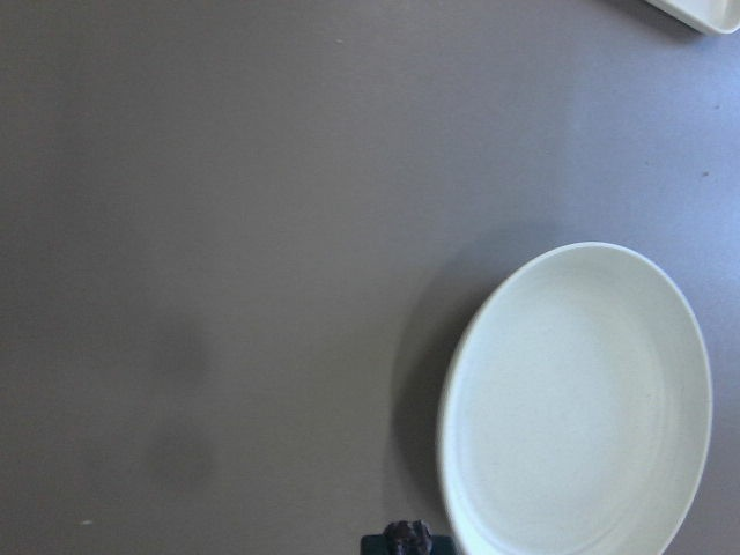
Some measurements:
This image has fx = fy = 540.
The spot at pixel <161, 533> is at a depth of 0.227 m.
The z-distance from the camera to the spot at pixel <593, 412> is 0.330 m.
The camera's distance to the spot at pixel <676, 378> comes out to 0.352 m.
